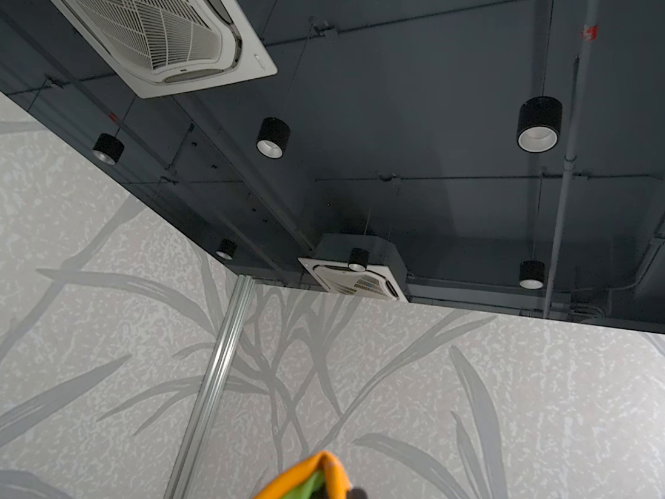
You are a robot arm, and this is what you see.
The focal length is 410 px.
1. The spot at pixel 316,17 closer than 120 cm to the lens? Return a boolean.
false
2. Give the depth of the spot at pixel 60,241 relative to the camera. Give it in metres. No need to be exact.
0.59
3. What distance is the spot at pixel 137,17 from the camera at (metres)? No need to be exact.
1.92
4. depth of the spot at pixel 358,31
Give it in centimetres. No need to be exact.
272
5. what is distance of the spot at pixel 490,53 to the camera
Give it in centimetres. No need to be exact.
258
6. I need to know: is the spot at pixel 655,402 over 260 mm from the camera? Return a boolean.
true
